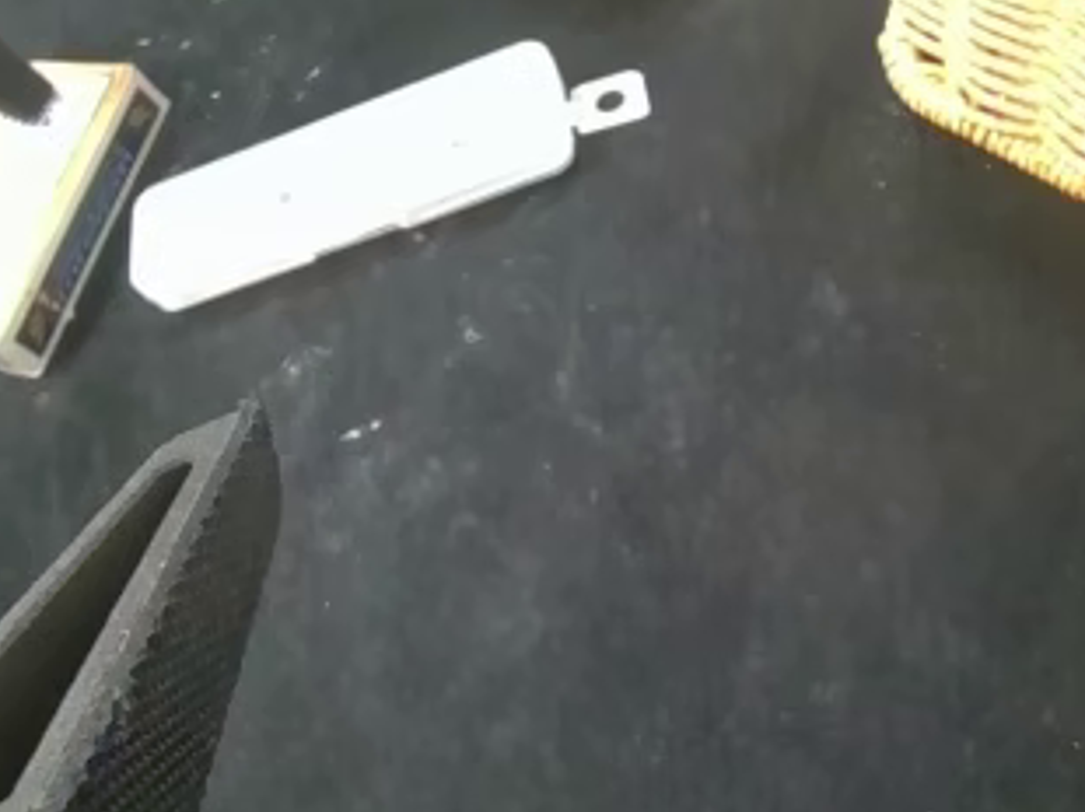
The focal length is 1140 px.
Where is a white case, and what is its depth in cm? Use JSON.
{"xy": [351, 180], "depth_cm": 29.8}
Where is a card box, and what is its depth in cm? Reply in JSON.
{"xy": [1, 218], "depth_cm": 32.8}
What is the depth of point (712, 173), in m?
0.27
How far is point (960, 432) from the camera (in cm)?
23.0
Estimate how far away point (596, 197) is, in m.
0.28
